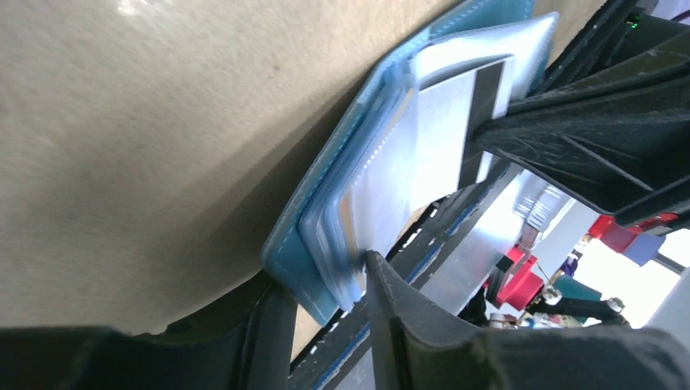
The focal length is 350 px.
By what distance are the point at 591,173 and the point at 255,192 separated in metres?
0.161

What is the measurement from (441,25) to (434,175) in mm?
76

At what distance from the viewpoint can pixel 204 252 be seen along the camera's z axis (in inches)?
4.47

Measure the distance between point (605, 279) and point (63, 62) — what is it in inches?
116.87

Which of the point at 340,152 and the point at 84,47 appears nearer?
the point at 84,47

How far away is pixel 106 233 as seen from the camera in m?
0.085

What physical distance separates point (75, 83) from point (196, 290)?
0.256 ft

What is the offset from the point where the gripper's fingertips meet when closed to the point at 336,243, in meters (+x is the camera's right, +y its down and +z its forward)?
(0.003, -0.008, -0.021)

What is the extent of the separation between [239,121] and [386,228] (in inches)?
3.53

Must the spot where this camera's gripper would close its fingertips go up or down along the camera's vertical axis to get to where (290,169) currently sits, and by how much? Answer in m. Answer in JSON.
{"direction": "up", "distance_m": 0.034}

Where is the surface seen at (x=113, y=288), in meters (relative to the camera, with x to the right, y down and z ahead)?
(-0.066, 0.025, 0.096)

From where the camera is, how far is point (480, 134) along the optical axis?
167 mm

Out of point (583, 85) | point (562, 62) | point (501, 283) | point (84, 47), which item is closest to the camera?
point (84, 47)

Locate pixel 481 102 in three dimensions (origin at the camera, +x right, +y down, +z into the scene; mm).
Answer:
(58, -43, 155)

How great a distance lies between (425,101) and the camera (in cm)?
14.0

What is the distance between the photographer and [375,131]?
0.116 m

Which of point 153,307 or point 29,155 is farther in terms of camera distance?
point 153,307

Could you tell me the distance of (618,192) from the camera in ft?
0.551

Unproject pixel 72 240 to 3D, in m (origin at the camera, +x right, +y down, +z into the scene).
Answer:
(-0.064, 0.010, 0.080)

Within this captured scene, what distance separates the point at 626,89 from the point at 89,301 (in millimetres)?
204

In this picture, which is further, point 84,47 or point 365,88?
point 365,88

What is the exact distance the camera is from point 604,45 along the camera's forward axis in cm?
29.1

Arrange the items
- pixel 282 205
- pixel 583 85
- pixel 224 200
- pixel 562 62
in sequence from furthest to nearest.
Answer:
pixel 562 62, pixel 583 85, pixel 282 205, pixel 224 200

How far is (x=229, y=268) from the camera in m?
0.127

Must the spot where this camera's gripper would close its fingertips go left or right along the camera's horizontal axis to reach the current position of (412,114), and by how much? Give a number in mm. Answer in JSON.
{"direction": "right", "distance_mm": 32}

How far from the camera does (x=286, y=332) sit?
0.401 ft

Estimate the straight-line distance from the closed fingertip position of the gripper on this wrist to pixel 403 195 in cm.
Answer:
4.5
